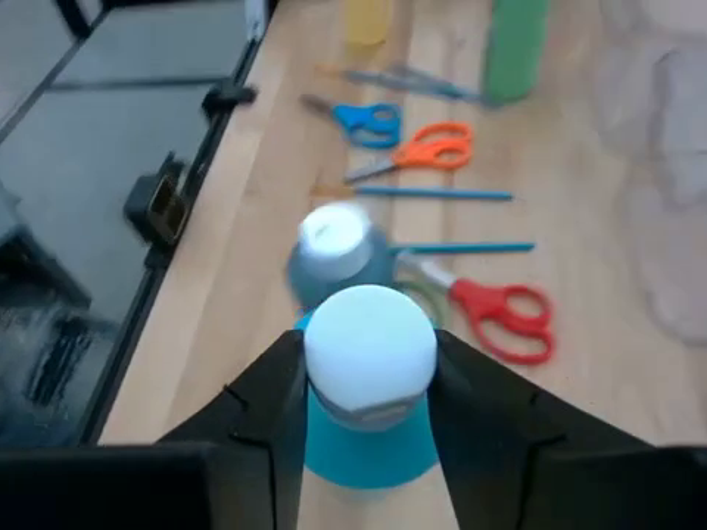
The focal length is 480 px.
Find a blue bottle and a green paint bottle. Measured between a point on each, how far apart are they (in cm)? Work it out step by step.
Blue bottle: pixel (342, 258), depth ~ 18.5 cm
Green paint bottle: pixel (510, 72), depth ~ 43.1 cm
Offset in the image plane ~ 24.0 cm
Depth offset = 43.1 - 18.5 = 24.6 cm
Total distance = sqrt(offset in the image plane**2 + depth offset**2) = sqrt(24.0**2 + 24.6**2) = 34.4 cm
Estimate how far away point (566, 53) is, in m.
0.48
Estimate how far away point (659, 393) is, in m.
0.28
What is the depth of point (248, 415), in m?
0.07
